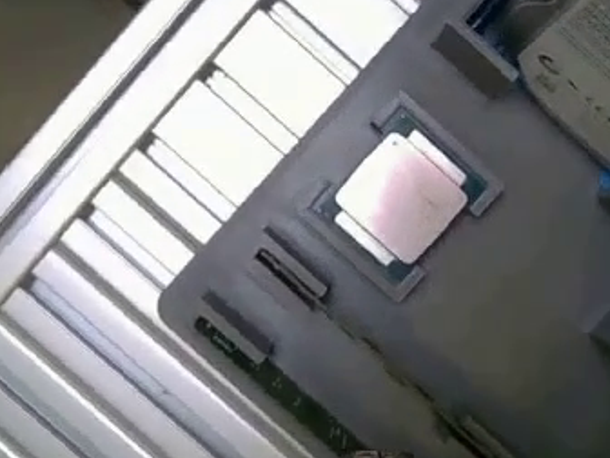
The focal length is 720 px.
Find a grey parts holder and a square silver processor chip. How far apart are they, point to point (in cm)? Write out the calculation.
Grey parts holder: pixel (445, 346), depth: about 30.1 cm
Square silver processor chip: pixel (402, 195), depth: about 28.5 cm
Difference across the image: about 6.5 cm
Depth difference = 30.1 - 28.5 = 1.6 cm
Total distance = sqrt(difference across the image^2 + depth difference^2) = sqrt(6.5^2 + 1.6^2) = 6.7 cm
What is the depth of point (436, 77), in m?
0.296
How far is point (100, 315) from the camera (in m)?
0.313
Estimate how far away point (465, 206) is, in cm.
28.9
